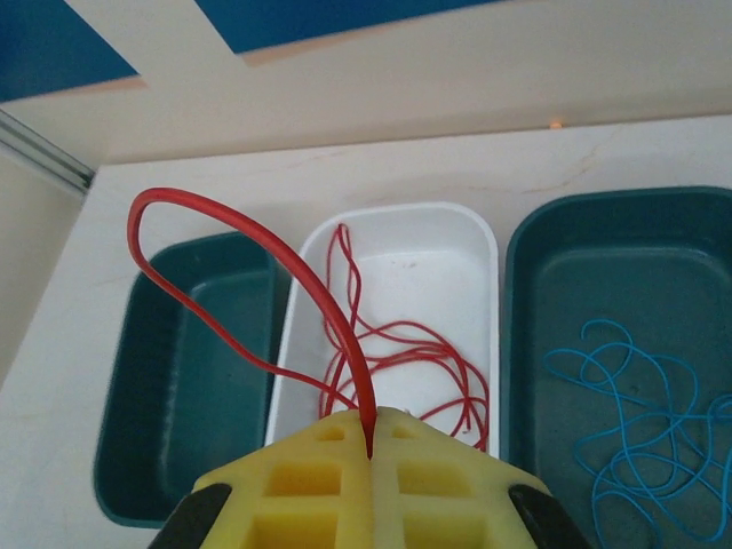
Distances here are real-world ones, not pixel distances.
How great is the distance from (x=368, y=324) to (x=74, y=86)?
0.428 m

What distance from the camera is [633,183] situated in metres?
0.367

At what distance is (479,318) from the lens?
36.5cm

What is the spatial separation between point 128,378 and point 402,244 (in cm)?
27.9

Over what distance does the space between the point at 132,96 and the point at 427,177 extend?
343 millimetres

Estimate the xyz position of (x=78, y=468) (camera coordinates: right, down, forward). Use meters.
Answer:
(-0.294, 0.200, 0.458)

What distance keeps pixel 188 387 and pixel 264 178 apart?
0.243 m

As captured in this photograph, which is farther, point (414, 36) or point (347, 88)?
point (347, 88)

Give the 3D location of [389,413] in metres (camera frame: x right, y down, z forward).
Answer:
(0.005, 0.027, 0.088)

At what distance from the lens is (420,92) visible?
418 mm

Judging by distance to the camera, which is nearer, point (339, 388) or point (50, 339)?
point (339, 388)

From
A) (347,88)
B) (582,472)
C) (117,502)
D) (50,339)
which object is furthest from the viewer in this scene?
(50,339)

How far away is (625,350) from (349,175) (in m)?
0.302

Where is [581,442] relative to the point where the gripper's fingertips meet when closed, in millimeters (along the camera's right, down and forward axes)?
(149, 82, 213)

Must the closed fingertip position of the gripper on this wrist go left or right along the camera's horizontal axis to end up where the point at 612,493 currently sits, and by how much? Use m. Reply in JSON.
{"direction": "right", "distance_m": 0.159}

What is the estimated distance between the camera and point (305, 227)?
471 millimetres

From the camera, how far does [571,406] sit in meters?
0.318

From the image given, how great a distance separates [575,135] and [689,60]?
0.304 ft

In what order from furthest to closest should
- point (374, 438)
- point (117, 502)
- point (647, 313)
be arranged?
1. point (117, 502)
2. point (647, 313)
3. point (374, 438)

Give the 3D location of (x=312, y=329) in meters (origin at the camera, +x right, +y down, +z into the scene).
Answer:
(-0.043, 0.047, 0.382)

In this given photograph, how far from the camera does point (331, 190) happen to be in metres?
0.478

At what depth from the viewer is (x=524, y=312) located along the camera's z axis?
0.345 metres

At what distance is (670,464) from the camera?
285 mm

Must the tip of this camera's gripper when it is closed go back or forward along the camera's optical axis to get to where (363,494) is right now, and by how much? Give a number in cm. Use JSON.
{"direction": "back", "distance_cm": 3.3}

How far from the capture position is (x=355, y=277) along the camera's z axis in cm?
41.6

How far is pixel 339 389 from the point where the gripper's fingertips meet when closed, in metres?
0.297

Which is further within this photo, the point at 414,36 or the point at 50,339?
the point at 50,339
